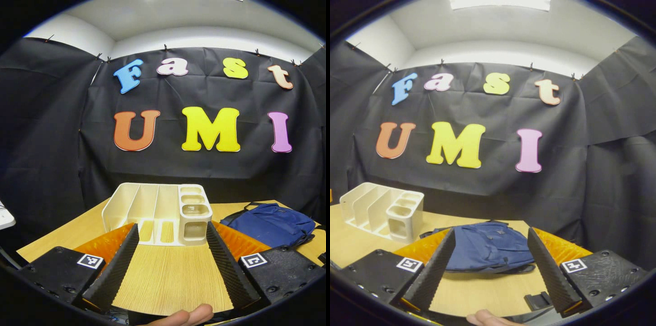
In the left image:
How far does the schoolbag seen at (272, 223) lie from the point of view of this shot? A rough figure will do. 34 cm
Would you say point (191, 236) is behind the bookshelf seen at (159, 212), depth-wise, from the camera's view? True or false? false
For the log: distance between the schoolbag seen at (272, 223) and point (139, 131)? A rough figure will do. 88 cm
